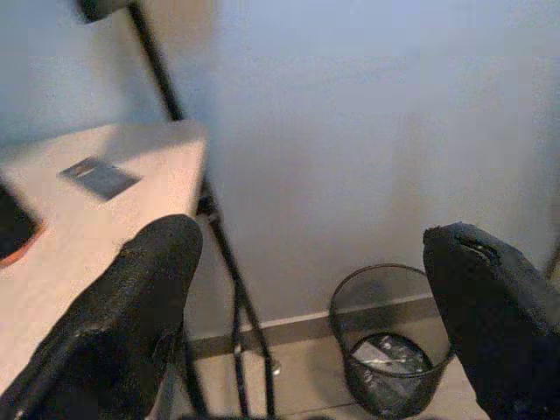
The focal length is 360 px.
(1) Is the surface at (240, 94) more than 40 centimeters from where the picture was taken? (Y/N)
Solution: Y
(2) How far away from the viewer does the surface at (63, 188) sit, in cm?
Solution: Maybe 41.2 centimeters.
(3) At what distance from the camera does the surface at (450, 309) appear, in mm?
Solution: That's 88 millimeters.
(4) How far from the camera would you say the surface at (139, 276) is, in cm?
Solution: Somewhere near 6.9 centimeters.
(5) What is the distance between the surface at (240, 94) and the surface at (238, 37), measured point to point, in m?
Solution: It's about 0.079 meters.
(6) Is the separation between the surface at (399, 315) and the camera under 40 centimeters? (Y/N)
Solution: N
